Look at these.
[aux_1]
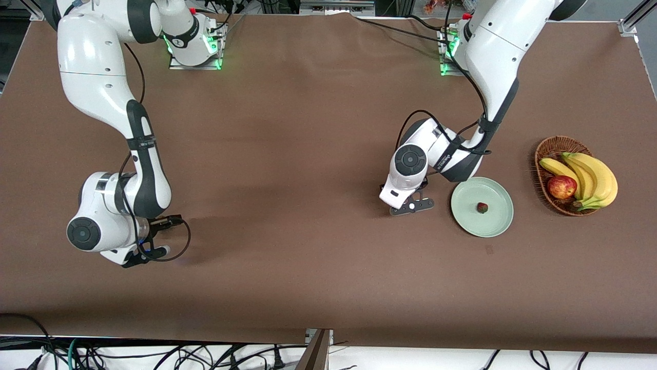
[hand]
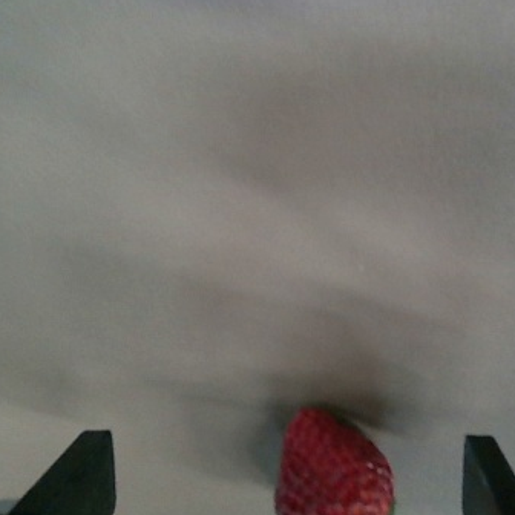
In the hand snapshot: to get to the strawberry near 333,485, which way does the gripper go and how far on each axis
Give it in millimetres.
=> Right 11 mm / down 1 mm / back 19 mm.
